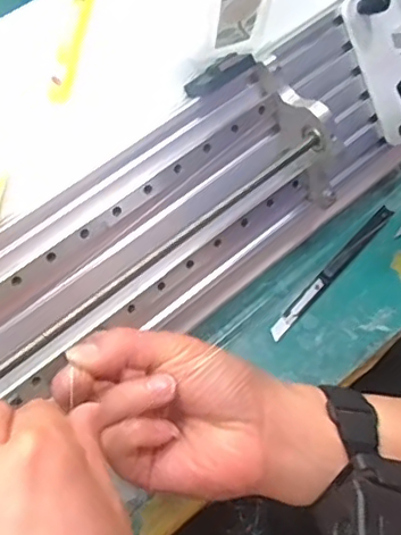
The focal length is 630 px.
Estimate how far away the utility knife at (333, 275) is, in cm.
49.1
